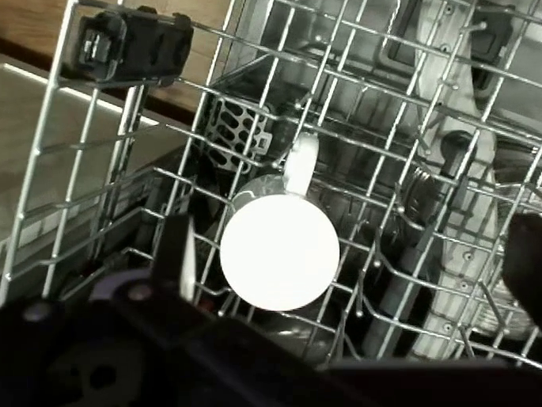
The actual distance between the cup near (278, 252) and the spot at pixel (244, 377) is close to 32.1 centimeters.
The cup near (278, 252) has a depth from the camera of 40.7 centimeters.
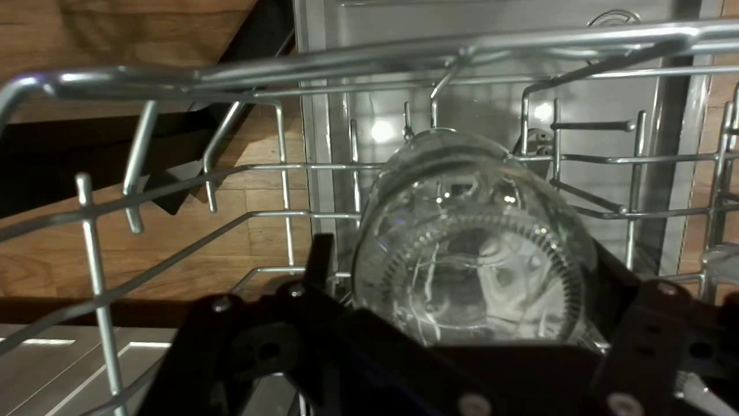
The actual distance between the rack near (369, 60) and the spot at pixel (654, 312) is close to 10.0 centimeters.
The rack near (369, 60) has a depth from the camera of 12.5 centimeters.
